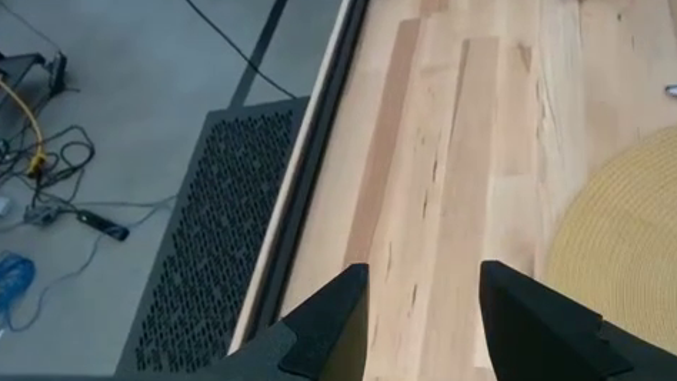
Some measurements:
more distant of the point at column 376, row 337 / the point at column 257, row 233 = the point at column 257, row 233
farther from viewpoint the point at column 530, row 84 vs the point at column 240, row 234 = the point at column 240, row 234
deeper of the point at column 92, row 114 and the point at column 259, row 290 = the point at column 92, row 114
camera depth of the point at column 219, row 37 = 91.6 inches
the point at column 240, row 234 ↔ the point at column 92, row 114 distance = 74.5 inches
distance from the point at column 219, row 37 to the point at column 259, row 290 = 83.3 inches
